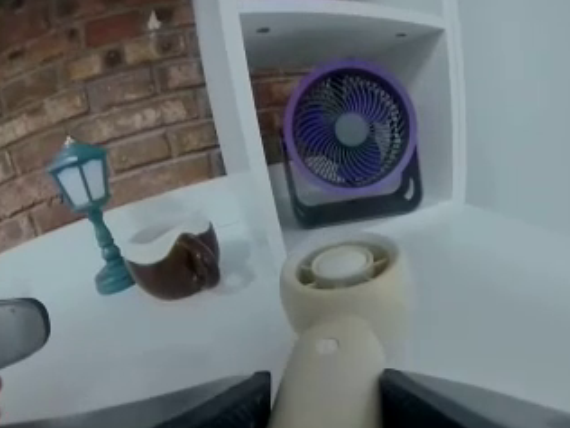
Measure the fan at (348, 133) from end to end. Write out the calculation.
True size ≈ 18.9 cm
Edge pixels: (337, 61), (361, 218)
Apparent size = √((361 - 337)² + (218 - 61)²) = 159 px
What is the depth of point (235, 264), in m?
0.32
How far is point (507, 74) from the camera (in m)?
0.28
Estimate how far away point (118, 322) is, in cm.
24.4
